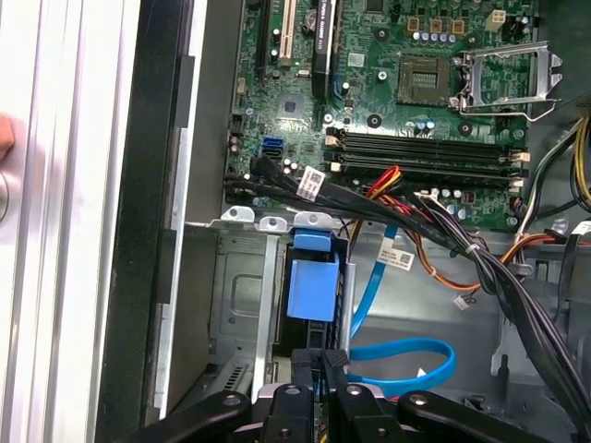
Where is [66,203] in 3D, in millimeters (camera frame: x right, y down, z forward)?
(-211, -21, 338)

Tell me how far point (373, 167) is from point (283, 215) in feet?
0.282

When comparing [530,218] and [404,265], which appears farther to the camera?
[530,218]

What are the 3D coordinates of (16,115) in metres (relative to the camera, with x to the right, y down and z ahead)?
(-0.261, -0.103, 0.341)

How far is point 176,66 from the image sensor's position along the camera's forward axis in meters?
0.155

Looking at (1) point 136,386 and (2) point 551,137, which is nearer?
(1) point 136,386

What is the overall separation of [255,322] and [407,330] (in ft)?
0.435

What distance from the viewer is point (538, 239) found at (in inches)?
10.63

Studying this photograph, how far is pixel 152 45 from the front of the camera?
0.154 metres

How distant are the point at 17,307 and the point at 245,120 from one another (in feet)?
0.900

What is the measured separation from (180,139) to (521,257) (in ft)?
0.851

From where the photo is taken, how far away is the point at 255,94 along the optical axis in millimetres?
312

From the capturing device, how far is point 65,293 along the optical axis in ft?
1.103

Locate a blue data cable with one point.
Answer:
[407, 346]

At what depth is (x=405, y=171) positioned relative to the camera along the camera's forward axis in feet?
0.941

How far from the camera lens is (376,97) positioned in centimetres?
30.8

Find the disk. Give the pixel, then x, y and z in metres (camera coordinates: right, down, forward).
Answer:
(313, 289), at (0.009, 0.029, 0.165)

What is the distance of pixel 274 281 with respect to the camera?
0.171 meters

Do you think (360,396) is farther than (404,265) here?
No
